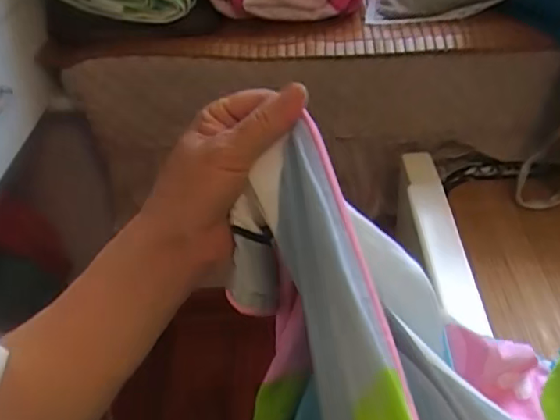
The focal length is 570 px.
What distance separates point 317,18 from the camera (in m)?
0.998

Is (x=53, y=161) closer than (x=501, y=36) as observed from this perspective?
No

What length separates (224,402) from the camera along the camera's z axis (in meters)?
1.221

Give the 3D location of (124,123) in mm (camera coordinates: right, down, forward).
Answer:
(-274, -152, 998)

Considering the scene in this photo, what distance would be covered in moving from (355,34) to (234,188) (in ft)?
2.119

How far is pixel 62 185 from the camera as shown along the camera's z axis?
3.537 ft

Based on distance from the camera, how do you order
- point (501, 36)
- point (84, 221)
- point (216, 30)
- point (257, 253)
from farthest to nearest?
point (84, 221), point (216, 30), point (501, 36), point (257, 253)

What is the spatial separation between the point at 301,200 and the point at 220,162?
2.05 inches

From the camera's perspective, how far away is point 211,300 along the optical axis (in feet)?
3.723

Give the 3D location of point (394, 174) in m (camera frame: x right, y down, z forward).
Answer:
(0.208, -0.064, 1.027)

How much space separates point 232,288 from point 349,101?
0.629m

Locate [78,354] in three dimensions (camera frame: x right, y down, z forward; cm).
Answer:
(-12.7, 9.1, 35.9)

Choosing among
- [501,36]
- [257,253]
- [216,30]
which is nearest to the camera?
[257,253]

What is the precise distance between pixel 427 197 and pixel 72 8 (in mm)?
693

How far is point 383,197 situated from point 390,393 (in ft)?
2.874

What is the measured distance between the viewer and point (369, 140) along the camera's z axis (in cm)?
99.2

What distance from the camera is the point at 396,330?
314 mm

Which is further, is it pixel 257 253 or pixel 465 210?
pixel 465 210

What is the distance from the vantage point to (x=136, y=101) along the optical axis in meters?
0.967

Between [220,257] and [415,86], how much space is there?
66.0cm

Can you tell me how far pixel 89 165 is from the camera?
1.048 metres

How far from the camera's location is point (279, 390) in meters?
0.398
